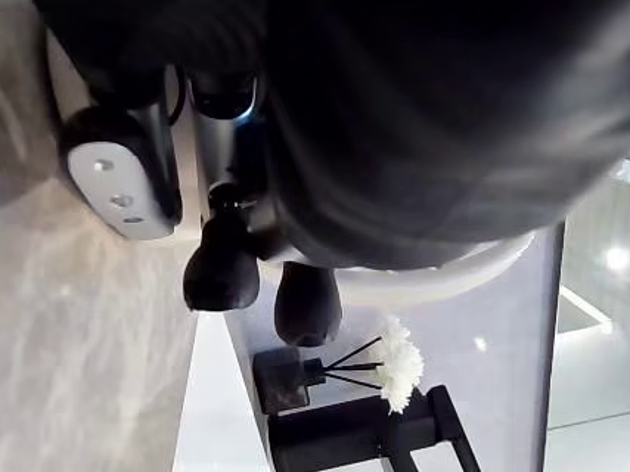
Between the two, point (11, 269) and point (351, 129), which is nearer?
point (351, 129)

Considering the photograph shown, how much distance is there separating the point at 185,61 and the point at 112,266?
0.09 meters

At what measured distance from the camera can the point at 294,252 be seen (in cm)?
10.6

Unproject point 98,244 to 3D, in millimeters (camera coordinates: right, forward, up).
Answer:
(-68, 137, -3)

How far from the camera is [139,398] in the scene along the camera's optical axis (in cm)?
15.8

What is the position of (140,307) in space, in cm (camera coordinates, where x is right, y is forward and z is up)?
(-6.4, 16.2, -2.7)

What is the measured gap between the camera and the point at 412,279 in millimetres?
171

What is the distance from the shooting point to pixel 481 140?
61mm

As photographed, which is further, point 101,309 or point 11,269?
point 101,309

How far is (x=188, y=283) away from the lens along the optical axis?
10.5 cm

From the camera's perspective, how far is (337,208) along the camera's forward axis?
7.3 centimetres

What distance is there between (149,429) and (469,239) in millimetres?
144

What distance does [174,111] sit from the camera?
0.13 meters

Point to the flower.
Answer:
(402, 362)

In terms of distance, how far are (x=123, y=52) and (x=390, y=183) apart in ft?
0.16

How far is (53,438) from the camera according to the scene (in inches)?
4.30

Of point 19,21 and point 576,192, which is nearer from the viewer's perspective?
point 576,192
